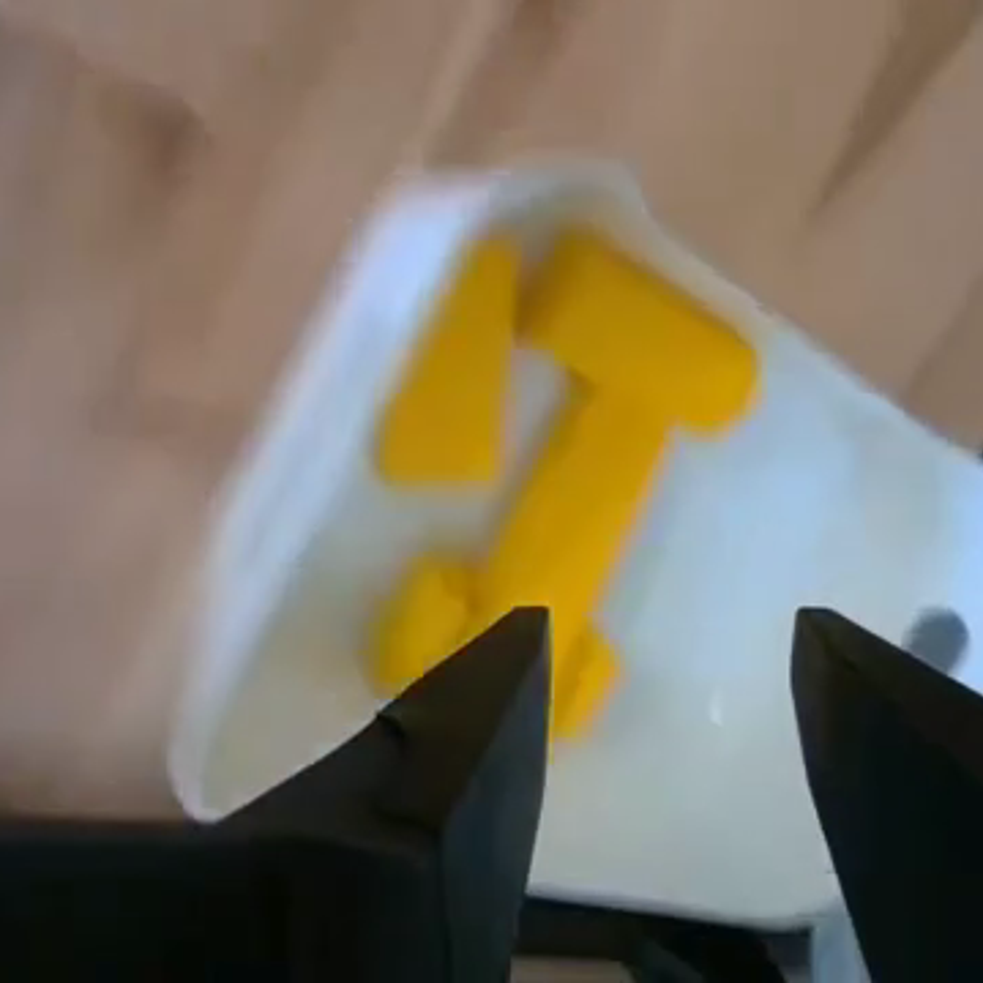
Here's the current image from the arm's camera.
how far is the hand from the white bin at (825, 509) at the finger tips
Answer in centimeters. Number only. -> 19.6
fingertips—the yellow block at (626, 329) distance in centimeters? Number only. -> 11.6
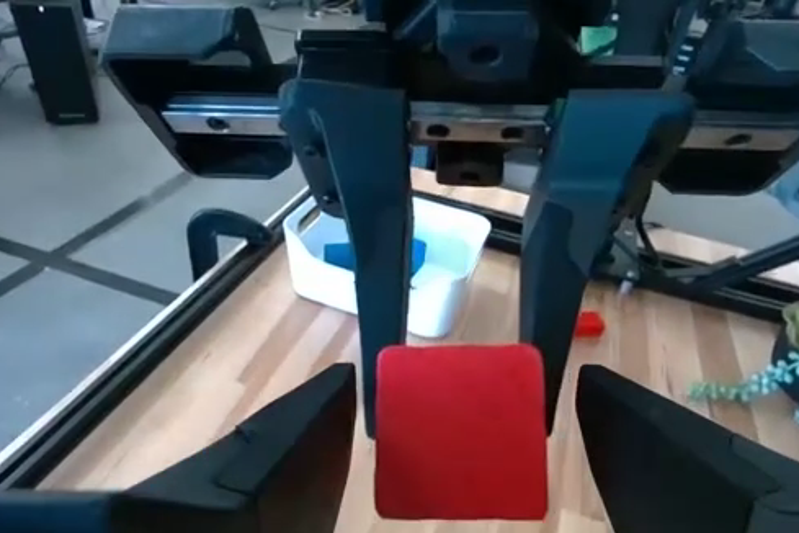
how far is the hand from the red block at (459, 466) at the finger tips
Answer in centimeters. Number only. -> 2.3
